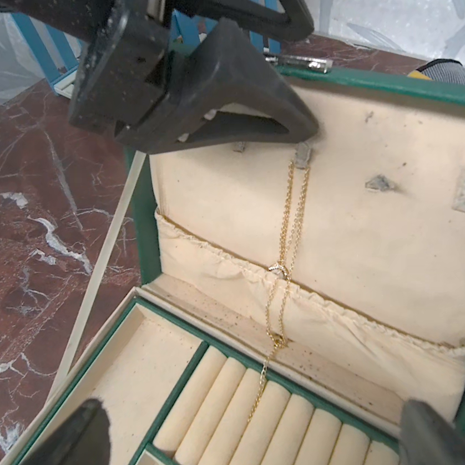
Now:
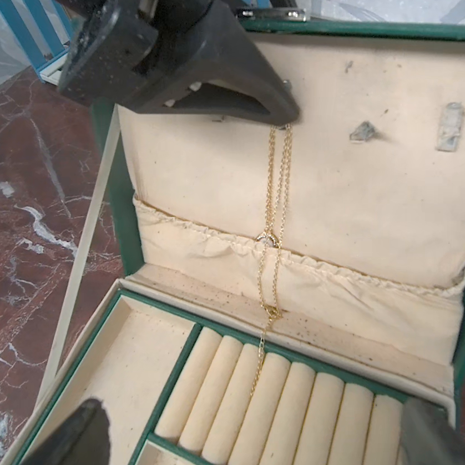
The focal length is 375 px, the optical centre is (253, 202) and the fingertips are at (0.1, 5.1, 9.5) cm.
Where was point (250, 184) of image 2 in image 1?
[266, 215]
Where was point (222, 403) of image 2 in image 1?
[219, 424]
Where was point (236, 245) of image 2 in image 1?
[247, 271]
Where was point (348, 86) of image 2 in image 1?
[367, 135]
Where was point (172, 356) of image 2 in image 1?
[178, 369]
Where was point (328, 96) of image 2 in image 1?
[347, 143]
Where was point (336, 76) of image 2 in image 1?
[356, 125]
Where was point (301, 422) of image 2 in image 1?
[294, 456]
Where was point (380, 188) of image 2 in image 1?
[393, 238]
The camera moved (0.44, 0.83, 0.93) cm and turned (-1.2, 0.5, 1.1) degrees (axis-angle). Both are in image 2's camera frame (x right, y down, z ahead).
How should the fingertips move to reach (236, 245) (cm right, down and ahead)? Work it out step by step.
In image 1: (247, 271)
Lens distortion: small, but non-square pixels can throw off triangulation
Estimated depth ≈ 24.0 cm
Right of the camera ≈ -1.1 cm
Down from the camera ≈ 2.6 cm
Offset = (right, down, depth) - fingertips = (-1.1, 2.6, 24.0) - (0.1, 5.1, 9.5) = (-1.2, -2.5, 14.5) cm
Is that point where the fingertips would close? no
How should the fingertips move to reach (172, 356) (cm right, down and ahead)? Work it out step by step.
In image 1: (178, 369)
Lens distortion: small
Corrected for the turn = (178, 369) rotated by (1.2, -0.5, -1.1) degrees = (178, 361)
Disparity in x = 178 - 172 = 6 px, too small to triangulate
Estimated depth ≈ 25.1 cm
Right of the camera ≈ -5.4 cm
Down from the camera ≈ 9.6 cm
Offset = (right, down, depth) - fingertips = (-5.4, 9.6, 25.1) - (0.1, 5.1, 9.5) = (-5.5, 4.5, 15.6) cm
Is that point where the fingertips would close? no
